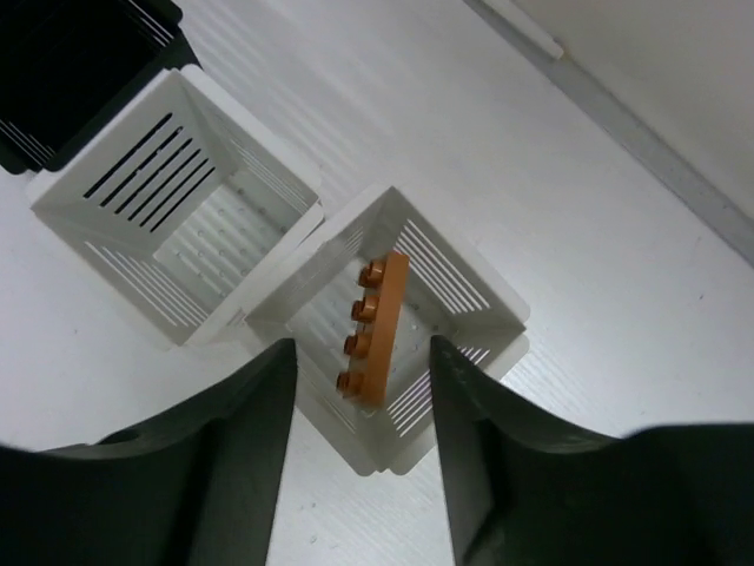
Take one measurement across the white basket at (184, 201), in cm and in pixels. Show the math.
Physical size ≈ 8.1 cm
Edge pixels: (100, 133), (265, 276)
Size in pixels = sqrt((265 - 100)^2 + (276 - 133)^2) = 218 px
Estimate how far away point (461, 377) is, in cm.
10.6
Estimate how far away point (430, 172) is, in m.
0.286
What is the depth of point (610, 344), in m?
0.282
